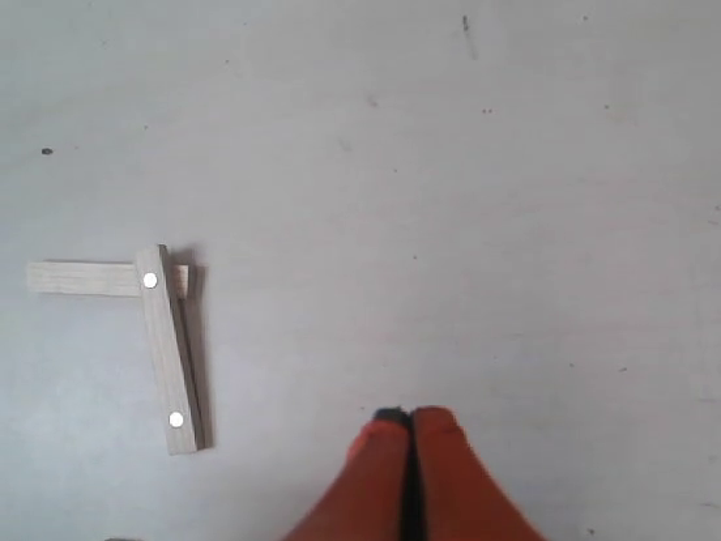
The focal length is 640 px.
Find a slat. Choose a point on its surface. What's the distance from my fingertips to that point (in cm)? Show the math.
Where the fingertips would meet: pixel (413, 455), depth ≈ 12.0 cm
Slat: pixel (163, 316), depth ≈ 33.9 cm
Forward = object depth − fingertip depth = 33.9 − 12.0 = 21.9 cm
Right of the fingertips ≈ -13.1 cm
Down from the fingertips ≈ -1.5 cm
Straight-line distance = √(forward² + right² + down²) = √(21.9² + (-13.1)² + (-1.5)²) = 25.6 cm
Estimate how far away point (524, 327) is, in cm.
29.3
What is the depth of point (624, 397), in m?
0.277
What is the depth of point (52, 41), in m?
0.396
